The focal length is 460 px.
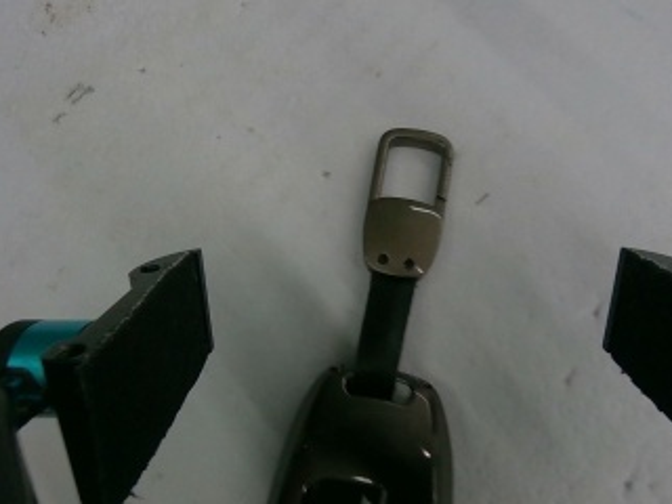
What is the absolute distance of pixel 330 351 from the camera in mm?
120

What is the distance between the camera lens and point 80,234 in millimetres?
135

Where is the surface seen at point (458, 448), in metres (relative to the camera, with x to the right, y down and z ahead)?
(0.031, 0.049, 0.112)

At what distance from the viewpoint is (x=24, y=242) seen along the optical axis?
136 millimetres

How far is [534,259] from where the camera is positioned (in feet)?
0.393

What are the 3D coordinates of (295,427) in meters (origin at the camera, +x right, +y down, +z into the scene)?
(-0.009, 0.040, 0.106)

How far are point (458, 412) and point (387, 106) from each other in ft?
0.286

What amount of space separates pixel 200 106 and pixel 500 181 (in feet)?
0.299

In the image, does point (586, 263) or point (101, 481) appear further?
point (586, 263)

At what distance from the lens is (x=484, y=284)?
120mm

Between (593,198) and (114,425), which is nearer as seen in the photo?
(114,425)

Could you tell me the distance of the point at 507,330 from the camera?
0.383ft

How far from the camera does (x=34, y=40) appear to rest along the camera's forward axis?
0.150 meters

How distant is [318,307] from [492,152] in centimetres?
6.5

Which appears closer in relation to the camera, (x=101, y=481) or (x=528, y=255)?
(x=101, y=481)

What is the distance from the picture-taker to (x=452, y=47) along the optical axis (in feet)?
0.443

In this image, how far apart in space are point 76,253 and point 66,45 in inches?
2.72
